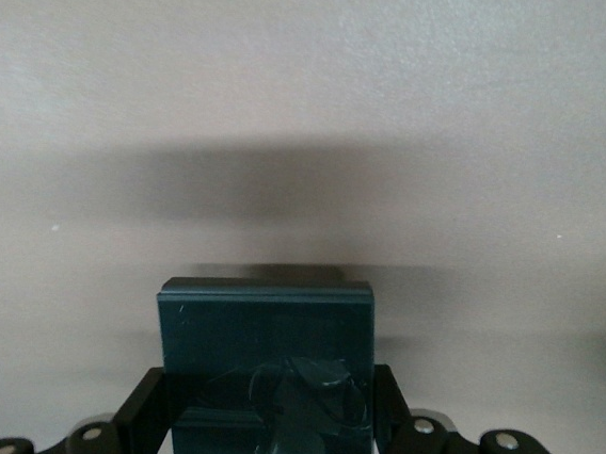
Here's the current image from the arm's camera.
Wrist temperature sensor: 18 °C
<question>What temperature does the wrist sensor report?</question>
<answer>18 °C</answer>
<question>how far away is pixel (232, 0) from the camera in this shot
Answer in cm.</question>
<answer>14 cm</answer>
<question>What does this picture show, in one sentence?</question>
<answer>It shows a dark rectangular part flanked by black linkages with silver fasteners, in front of a plain greyish surface with blurry shadows.</answer>
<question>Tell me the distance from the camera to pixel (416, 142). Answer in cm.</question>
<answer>15 cm</answer>
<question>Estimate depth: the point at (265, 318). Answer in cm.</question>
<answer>13 cm</answer>
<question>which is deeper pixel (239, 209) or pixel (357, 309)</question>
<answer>Pixel (239, 209)</answer>
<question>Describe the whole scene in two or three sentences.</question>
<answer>A dark, blue-green rectangular part with a slightly shiny face sits at the bottom of the view, with black linkage pieces and silver fasteners on either side. Behind it is a plain, pale grey surface with soft, dark shadows across it. No other separate objects stand out on the surface.</answer>
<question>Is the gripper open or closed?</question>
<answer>It appears closed.</answer>
